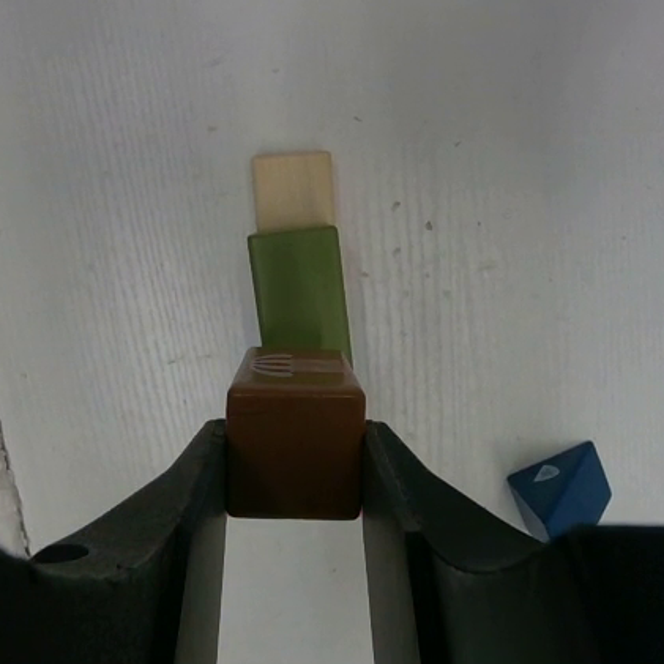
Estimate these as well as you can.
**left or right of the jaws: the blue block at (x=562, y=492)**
right

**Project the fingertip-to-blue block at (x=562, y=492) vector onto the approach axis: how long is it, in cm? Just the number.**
3.3

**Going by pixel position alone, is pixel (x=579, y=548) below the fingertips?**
yes

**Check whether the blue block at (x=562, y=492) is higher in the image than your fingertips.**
no

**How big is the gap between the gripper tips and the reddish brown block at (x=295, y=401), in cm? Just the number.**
1.8

